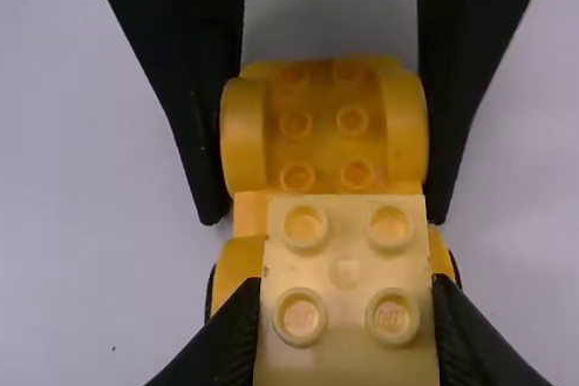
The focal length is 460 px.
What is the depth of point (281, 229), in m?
0.091
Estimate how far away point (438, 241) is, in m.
0.111
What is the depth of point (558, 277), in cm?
13.3
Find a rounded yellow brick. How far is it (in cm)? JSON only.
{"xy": [300, 312], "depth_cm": 8.3}
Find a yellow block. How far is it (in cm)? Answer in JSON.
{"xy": [347, 326], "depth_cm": 8.2}
